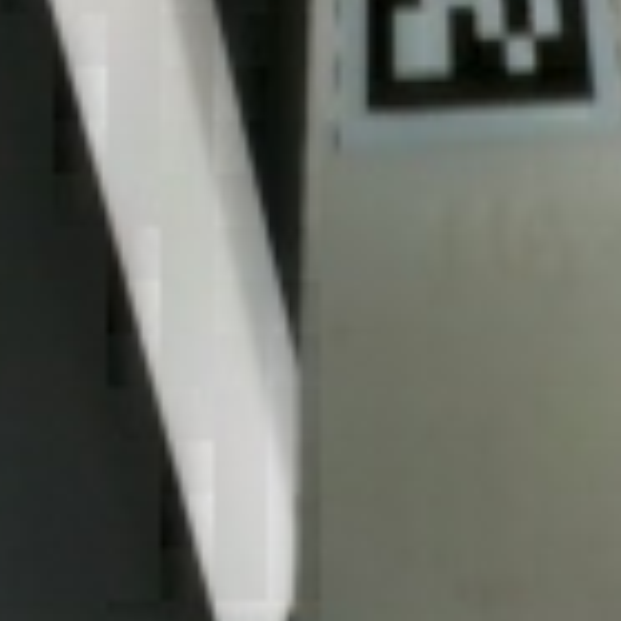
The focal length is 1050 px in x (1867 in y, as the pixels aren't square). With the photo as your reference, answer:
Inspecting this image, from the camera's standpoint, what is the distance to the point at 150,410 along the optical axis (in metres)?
0.254

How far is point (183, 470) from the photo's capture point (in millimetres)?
222

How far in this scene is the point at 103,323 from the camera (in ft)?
0.815

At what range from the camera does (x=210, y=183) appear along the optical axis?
0.205 m

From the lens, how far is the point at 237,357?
0.215 meters

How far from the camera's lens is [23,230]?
0.798 ft

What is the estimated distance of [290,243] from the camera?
243mm

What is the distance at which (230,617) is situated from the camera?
9.10 inches

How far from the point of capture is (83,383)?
25.3 centimetres
